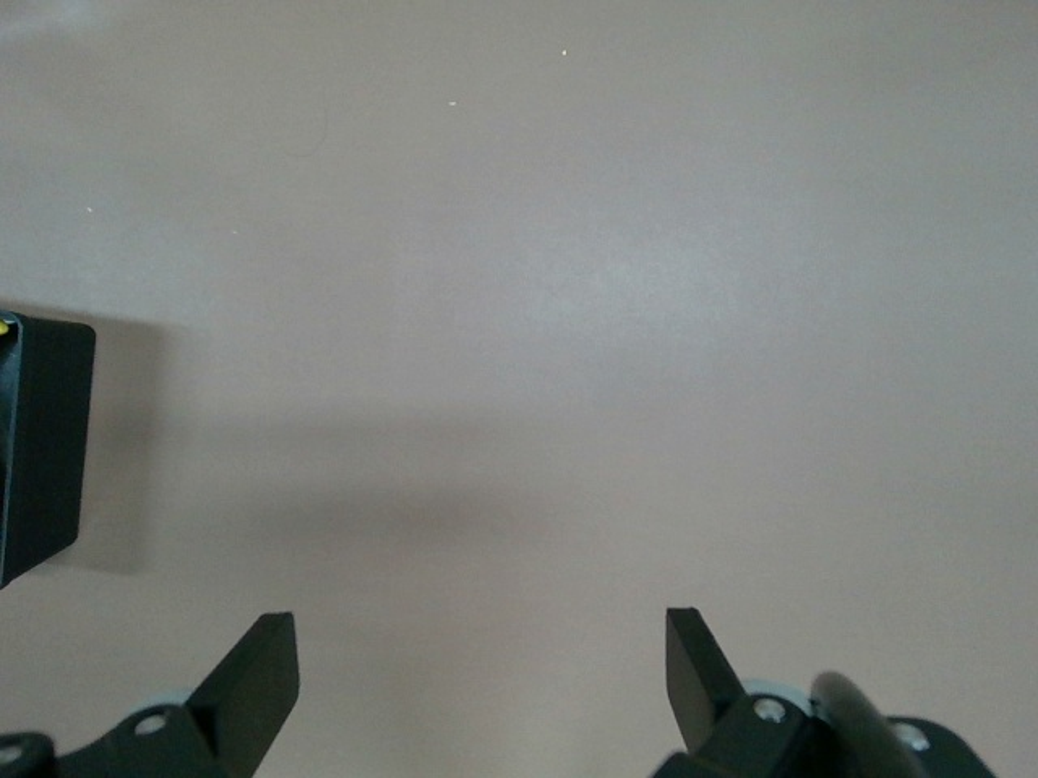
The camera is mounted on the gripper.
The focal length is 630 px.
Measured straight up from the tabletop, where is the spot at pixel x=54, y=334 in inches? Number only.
2.6
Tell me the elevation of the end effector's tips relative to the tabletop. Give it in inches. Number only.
17.5
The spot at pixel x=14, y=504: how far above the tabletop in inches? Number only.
4.0
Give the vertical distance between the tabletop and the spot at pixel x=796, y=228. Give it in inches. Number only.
0.0
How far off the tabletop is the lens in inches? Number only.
23.7
